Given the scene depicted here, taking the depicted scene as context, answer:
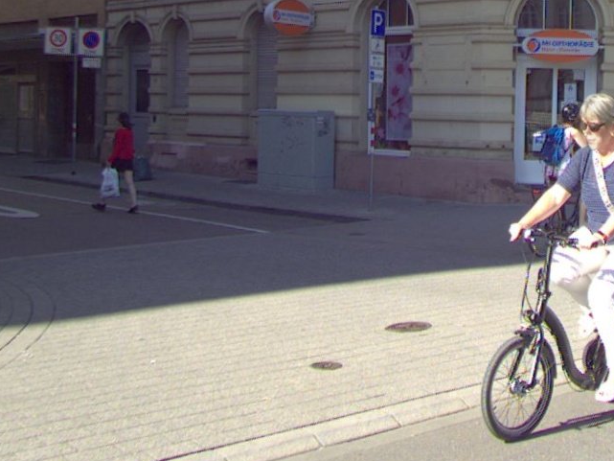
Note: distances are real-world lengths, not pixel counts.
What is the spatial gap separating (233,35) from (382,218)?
7969 millimetres

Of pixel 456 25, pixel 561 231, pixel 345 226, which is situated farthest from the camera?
pixel 456 25

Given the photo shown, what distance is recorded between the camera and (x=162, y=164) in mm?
22529

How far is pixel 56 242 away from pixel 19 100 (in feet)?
55.3

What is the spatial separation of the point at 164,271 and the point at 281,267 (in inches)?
45.5

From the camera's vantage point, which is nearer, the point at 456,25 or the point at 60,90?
the point at 456,25

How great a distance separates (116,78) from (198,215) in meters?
10.2

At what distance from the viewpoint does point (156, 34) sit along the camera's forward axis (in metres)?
22.6

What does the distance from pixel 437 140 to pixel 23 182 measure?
8.97 meters

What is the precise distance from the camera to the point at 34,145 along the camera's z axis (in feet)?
88.8

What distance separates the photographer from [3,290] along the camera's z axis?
28.7 ft

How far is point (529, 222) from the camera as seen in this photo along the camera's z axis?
16.1 ft

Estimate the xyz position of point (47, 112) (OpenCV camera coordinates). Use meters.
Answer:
(-7.02, -3.13, 26.54)

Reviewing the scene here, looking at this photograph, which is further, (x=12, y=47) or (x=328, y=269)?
(x=12, y=47)

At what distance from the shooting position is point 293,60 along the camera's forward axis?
63.2 feet

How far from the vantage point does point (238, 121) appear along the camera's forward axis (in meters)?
20.7

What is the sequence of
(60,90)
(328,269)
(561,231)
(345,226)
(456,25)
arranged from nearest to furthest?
1. (561,231)
2. (328,269)
3. (345,226)
4. (456,25)
5. (60,90)

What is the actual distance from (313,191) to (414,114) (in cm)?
242

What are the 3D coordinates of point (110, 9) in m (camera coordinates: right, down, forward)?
(-4.91, -5.36, 23.99)

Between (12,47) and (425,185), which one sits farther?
(12,47)

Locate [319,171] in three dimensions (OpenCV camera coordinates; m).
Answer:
(0.25, -1.10, 18.08)

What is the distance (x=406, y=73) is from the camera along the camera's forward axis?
1773 centimetres

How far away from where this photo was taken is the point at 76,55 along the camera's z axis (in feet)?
82.8
